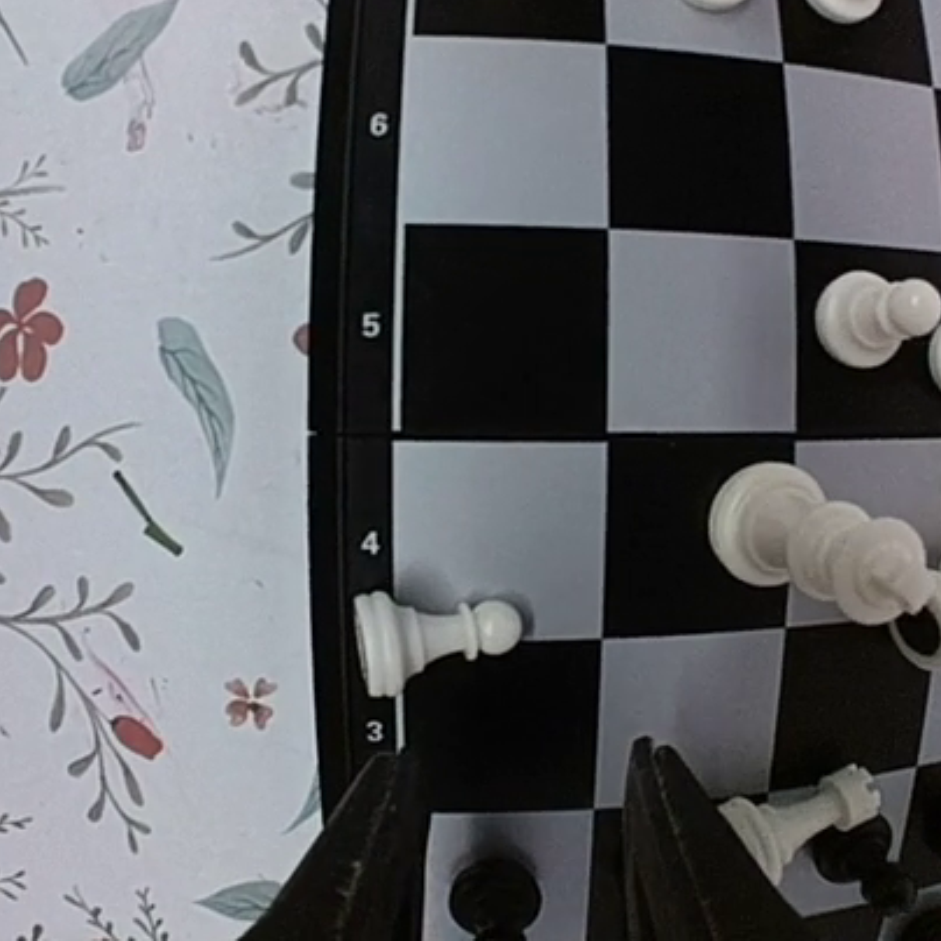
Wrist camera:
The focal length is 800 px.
From the camera's perspective on the wrist, up or down to point at the black pawn?

down

